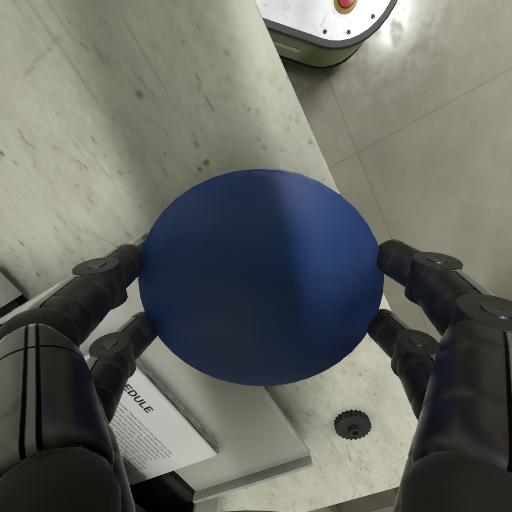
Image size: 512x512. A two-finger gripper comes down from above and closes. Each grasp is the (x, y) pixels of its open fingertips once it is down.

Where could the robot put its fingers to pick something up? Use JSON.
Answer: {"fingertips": [[324, 430], [381, 418]]}

